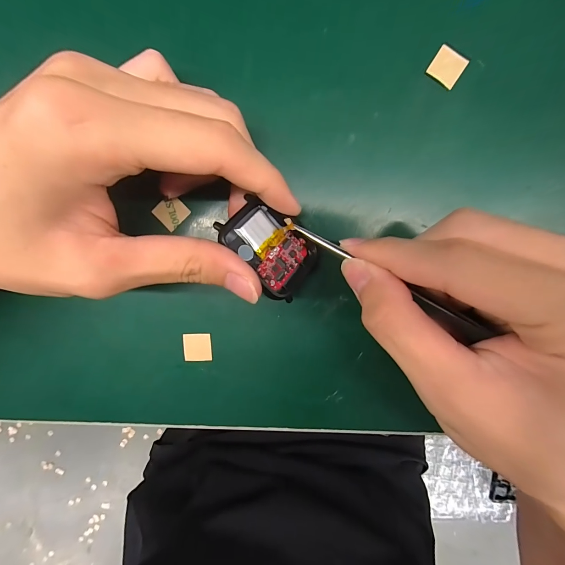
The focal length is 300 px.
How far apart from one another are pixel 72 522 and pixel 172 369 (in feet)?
4.323

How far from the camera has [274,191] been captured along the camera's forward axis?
126 millimetres

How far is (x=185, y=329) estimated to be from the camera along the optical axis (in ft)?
0.539

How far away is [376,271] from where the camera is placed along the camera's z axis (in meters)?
0.123

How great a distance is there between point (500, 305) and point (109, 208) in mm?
141

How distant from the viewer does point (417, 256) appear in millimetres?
108

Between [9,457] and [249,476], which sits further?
[9,457]

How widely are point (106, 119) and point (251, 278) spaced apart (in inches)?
2.75

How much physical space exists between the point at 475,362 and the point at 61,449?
1.321 meters

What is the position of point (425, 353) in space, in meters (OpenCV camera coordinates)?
(0.052, 0.026, 0.108)

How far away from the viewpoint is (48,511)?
3.308ft

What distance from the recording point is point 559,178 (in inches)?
7.28

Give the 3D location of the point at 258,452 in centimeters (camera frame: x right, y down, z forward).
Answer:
(-2.8, 20.2, 35.0)

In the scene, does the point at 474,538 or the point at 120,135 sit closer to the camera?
the point at 120,135

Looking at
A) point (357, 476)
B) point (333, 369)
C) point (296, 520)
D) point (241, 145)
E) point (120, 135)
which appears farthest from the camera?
point (357, 476)

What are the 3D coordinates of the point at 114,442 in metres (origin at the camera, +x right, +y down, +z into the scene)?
(-0.555, 0.531, 0.978)

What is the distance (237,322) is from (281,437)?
10.91 inches

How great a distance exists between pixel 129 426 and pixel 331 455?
0.877 metres

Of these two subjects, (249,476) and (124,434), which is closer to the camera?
(249,476)

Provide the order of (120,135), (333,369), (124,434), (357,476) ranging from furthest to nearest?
(124,434), (357,476), (333,369), (120,135)

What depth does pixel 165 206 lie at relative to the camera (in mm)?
155

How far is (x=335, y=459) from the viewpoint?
35.9cm

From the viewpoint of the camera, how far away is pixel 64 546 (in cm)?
102.4
